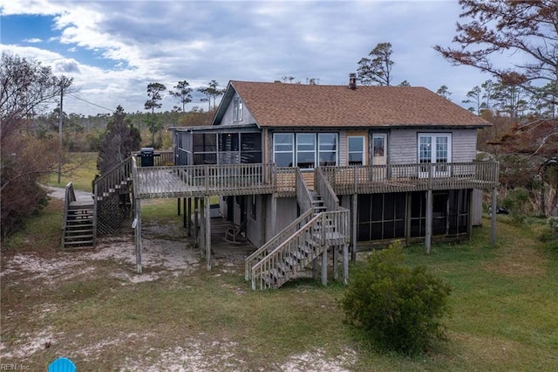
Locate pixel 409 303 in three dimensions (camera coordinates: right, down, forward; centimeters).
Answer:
(255, 229, 870)

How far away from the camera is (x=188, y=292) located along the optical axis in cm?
1246

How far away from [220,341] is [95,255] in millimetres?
8985

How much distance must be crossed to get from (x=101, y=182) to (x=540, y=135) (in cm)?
1935

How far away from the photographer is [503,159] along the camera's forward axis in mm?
29656

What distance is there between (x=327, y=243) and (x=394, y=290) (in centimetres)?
429

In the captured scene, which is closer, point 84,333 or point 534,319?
point 84,333

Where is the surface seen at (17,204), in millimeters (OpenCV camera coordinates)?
(-10463, 751, 17844)

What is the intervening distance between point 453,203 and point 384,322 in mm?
12618

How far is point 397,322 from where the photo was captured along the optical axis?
8828 mm

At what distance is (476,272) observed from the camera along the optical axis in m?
15.4

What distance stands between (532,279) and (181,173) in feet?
41.4

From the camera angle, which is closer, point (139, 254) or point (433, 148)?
point (139, 254)

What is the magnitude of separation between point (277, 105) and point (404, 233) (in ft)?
25.1

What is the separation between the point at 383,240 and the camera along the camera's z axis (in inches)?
736

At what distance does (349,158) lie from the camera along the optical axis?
18297 mm

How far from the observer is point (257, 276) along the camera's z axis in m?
13.7

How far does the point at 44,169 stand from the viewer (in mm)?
17281

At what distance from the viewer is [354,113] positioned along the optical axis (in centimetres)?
1883

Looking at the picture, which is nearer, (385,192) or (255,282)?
(255,282)

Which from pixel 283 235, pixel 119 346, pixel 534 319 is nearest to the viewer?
pixel 119 346

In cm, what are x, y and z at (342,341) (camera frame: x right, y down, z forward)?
(133, 327, 940)

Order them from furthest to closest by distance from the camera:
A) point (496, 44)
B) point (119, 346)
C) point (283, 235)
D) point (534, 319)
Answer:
point (496, 44), point (283, 235), point (534, 319), point (119, 346)
